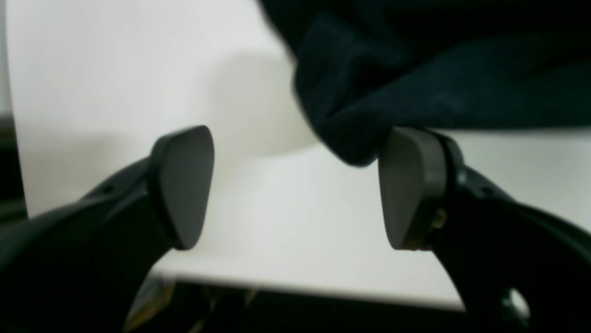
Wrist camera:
Along the camera's viewing axis, pixel (x=204, y=167) is 10.6 centimeters out.
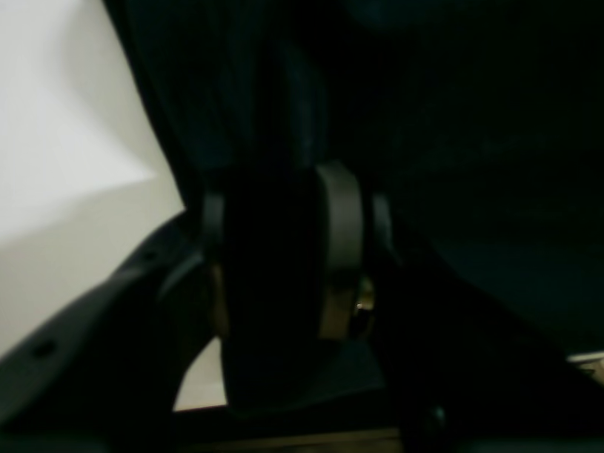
Along the camera's viewing axis, pixel (x=9, y=246) is 13.0 centimeters out.
